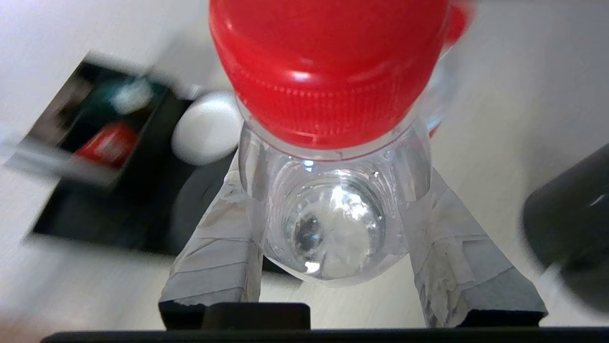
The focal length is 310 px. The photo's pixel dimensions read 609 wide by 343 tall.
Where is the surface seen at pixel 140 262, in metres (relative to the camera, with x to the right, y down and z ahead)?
(-0.199, 0.112, 0.370)

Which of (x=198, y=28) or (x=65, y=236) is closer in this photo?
(x=65, y=236)

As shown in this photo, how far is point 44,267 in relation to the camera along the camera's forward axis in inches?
15.06

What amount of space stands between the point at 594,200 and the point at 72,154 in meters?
0.525

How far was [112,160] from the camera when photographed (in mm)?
387

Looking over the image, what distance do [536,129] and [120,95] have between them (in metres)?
0.536

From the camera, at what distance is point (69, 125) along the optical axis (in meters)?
0.386

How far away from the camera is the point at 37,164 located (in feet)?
1.135

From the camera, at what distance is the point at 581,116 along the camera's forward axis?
385 mm

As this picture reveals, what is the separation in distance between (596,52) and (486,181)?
0.888 feet

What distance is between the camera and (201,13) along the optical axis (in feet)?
1.896

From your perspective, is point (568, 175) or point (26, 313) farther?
point (26, 313)

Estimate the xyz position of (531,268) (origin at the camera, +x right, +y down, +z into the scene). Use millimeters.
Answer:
(239, 103, 316)

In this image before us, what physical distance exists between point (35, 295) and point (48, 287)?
1.5 centimetres

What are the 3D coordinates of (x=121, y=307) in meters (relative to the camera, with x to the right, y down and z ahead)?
(-0.210, 0.158, 0.350)

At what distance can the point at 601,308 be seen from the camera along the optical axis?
0.933 feet

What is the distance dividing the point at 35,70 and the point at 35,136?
0.303m

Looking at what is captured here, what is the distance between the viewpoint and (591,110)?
0.387m

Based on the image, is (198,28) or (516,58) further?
(198,28)

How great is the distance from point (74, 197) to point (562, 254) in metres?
0.567

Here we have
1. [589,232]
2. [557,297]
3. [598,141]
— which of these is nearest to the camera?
[589,232]

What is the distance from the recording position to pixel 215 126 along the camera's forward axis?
0.436 meters

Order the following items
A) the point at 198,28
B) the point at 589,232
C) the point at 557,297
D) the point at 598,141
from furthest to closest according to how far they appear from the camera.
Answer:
1. the point at 198,28
2. the point at 598,141
3. the point at 557,297
4. the point at 589,232
